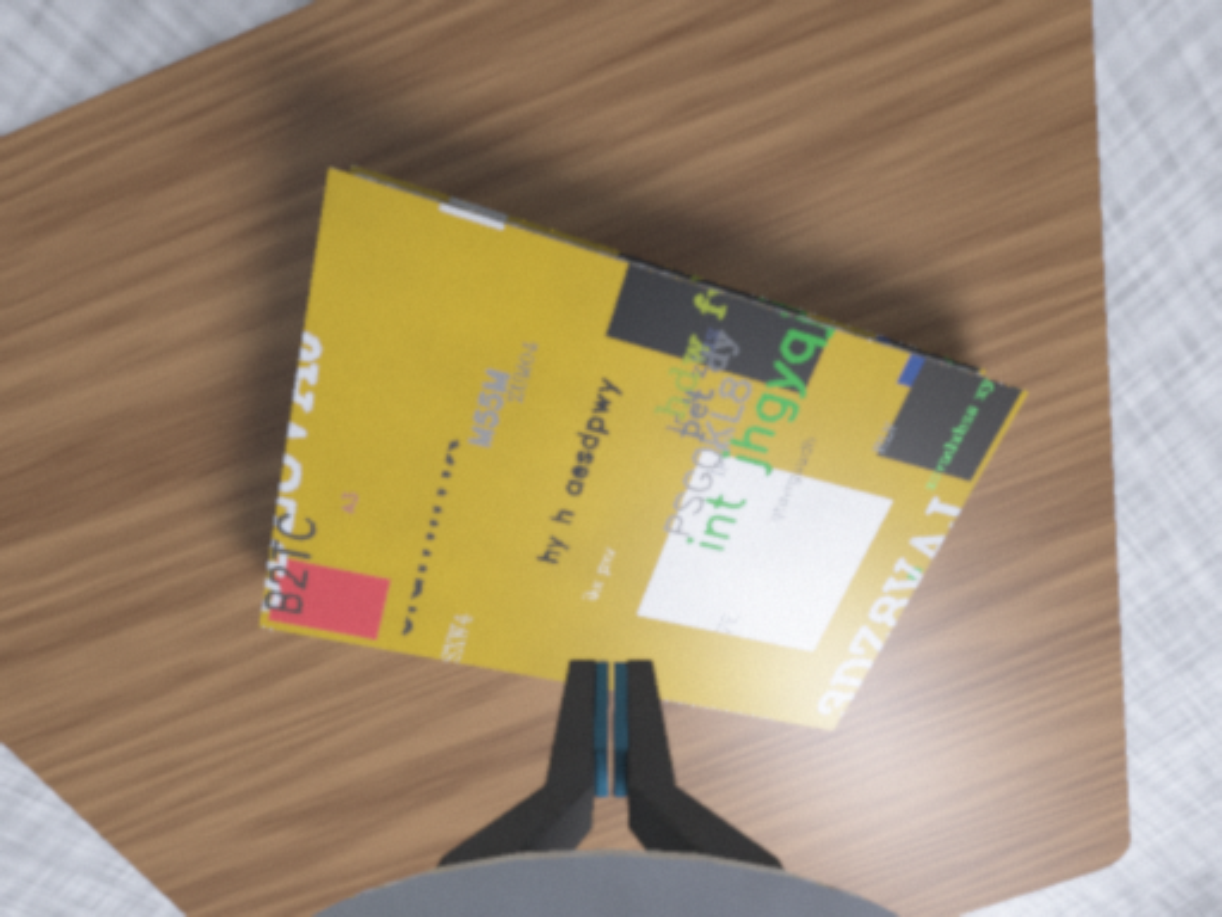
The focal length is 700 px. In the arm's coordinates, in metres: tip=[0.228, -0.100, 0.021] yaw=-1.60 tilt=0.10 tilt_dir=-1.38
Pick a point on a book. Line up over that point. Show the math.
Book: at (605, 462)
Where the gripper would land: (583, 481)
Error right in the picture ≈ 0.006 m
Error up in the picture ≈ 0.005 m
Picture right, in the arm's axes = (cos(yaw), sin(yaw)) = (cos(-1.60), sin(-1.60)) = (-0.029, -1.000)
Picture up, in the arm's axes = (-sin(yaw), cos(yaw)) = (1.000, -0.029)
Move = error right × picture right + error up × picture up = 0.006 × (-0.029, -1.000) + 0.005 × (1.000, -0.029) = (0.005, -0.006) m
Goal = tip + move = (0.228, -0.100) + (0.005, -0.006) = (0.233, -0.106) m
Length of the move = √(0.005² + (-0.006)²) = 0.008 m
Lined up to begin with (within 0.02 m)? 0.008 < 0.02, so yes
